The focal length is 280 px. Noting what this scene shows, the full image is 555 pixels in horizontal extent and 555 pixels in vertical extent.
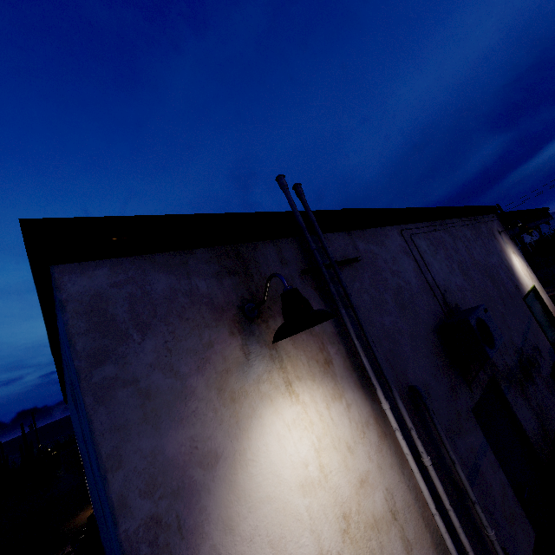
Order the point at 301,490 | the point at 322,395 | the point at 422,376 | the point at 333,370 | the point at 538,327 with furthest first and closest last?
the point at 538,327
the point at 422,376
the point at 333,370
the point at 322,395
the point at 301,490

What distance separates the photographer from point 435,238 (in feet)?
16.6

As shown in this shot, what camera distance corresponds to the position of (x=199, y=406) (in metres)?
1.73

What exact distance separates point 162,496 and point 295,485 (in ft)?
2.84

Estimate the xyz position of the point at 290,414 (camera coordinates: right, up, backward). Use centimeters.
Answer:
(9, -102, -205)

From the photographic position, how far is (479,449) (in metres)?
3.20

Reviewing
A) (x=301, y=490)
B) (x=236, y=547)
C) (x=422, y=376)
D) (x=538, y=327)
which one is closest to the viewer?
(x=236, y=547)

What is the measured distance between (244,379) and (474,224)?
24.1ft

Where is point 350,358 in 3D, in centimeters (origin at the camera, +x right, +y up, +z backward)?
(70, -77, -263)

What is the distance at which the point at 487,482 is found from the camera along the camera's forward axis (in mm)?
3041

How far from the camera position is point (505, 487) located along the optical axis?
3.18m

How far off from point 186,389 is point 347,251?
2.34 metres

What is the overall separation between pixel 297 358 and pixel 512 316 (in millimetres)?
5773

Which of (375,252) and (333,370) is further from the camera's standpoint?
(375,252)

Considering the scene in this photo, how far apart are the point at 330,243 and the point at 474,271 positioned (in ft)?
13.2

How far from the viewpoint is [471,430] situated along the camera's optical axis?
326cm

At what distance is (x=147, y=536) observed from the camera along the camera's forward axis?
137cm

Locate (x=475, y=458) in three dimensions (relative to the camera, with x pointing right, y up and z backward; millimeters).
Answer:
(2209, -2016, -3094)

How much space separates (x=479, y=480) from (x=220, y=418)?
10.1 feet

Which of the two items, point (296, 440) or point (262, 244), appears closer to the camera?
point (296, 440)

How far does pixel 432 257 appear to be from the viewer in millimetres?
4625

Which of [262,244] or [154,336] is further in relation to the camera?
[262,244]

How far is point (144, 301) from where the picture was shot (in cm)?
180
